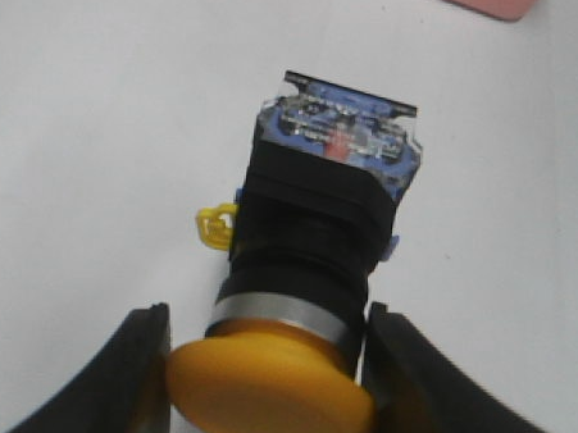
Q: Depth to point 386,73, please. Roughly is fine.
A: about 265 millimeters
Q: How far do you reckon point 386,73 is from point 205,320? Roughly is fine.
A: about 137 millimeters
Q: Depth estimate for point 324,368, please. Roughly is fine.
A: about 93 millimeters
